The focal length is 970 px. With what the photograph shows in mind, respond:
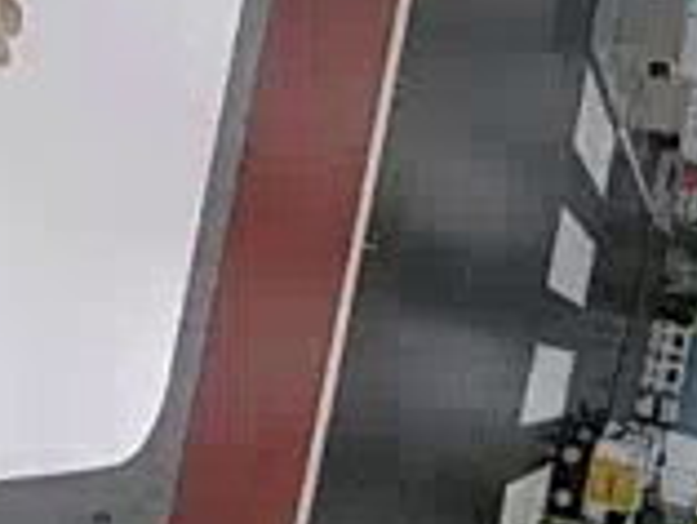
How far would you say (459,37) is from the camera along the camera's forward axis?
3895mm

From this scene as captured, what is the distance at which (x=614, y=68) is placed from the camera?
702.3cm

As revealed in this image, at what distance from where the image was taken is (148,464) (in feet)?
6.947

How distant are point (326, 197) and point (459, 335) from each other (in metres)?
2.040

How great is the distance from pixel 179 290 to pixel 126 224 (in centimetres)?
6.3

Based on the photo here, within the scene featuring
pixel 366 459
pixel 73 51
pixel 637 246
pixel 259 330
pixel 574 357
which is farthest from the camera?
pixel 637 246

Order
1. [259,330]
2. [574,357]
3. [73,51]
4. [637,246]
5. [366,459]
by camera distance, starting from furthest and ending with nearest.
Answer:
[637,246]
[574,357]
[366,459]
[259,330]
[73,51]

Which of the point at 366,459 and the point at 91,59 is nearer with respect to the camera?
the point at 91,59

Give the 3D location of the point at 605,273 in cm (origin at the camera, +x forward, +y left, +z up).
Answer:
(968.3, -242.2, -10.8)

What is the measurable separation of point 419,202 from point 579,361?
567.0 cm

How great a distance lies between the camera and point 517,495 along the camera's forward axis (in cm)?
721.4

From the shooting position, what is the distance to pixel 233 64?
2204 millimetres

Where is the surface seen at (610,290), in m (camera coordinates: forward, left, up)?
(10.194, -2.593, -0.294)

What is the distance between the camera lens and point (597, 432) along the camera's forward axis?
10816 millimetres

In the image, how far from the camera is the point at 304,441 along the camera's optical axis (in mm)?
3008

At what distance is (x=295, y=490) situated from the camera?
118.90 inches

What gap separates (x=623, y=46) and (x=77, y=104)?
22.166 feet

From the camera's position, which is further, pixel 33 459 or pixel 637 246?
pixel 637 246

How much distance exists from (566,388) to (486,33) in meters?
4.801

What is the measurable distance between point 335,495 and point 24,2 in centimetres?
313.9

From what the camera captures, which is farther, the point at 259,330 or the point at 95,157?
the point at 259,330

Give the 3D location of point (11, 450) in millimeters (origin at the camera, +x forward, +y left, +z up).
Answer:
(403, 147, -82)

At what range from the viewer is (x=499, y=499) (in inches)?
258.48
